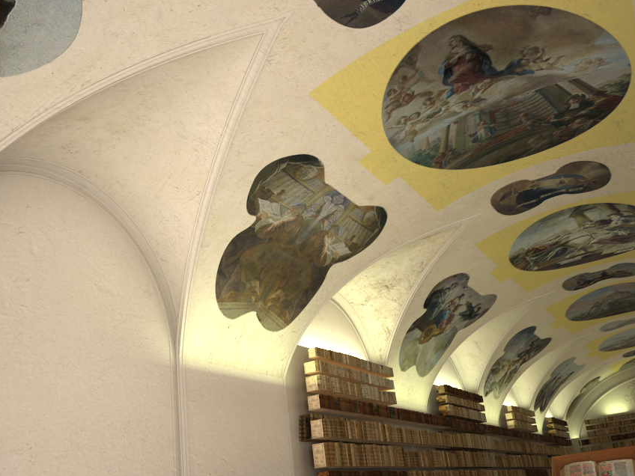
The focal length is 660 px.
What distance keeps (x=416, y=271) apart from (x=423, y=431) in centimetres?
458

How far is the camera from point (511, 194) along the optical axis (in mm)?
14298

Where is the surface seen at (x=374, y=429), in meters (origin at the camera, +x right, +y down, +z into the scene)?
(1.28, 4.33, 14.85)

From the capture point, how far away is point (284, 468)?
12336 mm

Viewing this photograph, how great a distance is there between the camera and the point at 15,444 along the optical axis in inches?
305

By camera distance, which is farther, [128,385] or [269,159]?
[269,159]

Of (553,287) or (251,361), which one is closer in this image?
(251,361)

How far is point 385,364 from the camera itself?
1713 cm

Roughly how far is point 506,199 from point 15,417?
10.6 meters

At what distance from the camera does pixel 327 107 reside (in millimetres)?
10023

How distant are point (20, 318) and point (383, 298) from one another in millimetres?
9885

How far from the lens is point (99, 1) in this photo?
23.6ft

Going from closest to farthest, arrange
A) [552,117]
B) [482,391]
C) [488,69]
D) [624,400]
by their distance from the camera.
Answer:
[488,69] → [552,117] → [482,391] → [624,400]

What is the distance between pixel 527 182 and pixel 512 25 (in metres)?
5.25

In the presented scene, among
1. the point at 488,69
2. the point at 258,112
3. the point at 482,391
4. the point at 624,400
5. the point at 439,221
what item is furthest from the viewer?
the point at 624,400

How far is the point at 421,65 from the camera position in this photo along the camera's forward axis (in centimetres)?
980

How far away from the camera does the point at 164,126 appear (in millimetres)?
9357

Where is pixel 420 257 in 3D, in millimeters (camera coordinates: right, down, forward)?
(2423, 455, 15674)

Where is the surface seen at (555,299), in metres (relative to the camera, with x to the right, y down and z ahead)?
(7.85, 2.05, 21.99)

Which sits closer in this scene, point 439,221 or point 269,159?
point 269,159

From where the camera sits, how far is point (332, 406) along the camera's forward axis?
13.5m

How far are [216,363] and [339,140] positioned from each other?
437cm

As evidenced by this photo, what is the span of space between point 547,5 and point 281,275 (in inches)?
248
